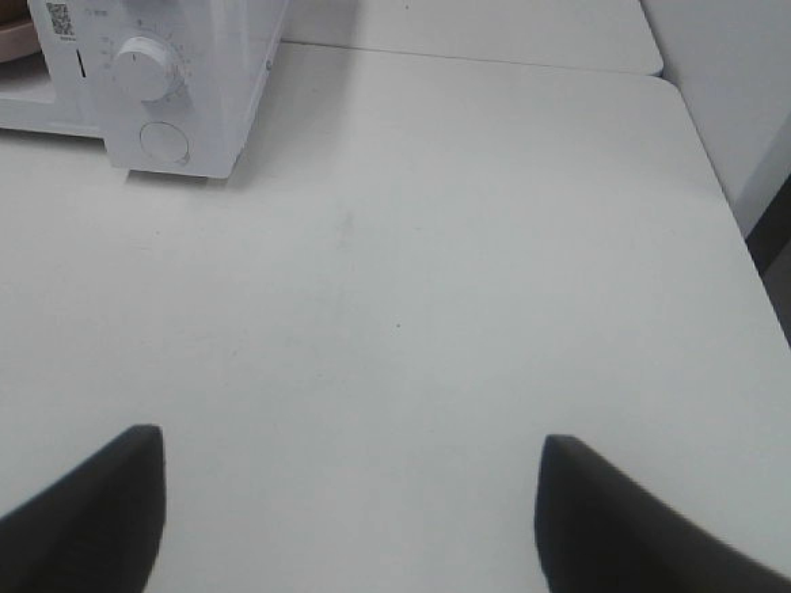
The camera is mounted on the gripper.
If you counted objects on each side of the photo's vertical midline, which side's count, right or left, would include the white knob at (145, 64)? left
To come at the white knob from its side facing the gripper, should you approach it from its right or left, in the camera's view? right
